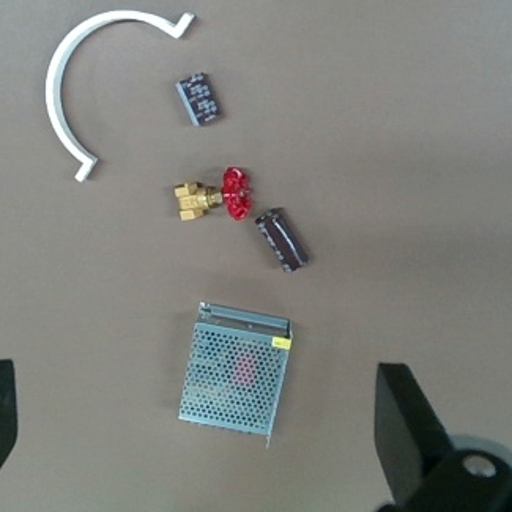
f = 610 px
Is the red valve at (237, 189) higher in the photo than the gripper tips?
yes
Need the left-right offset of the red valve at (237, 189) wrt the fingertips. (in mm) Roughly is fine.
right: 13 mm
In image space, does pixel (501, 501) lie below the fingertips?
yes
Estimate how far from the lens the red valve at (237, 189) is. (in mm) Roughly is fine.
588 mm
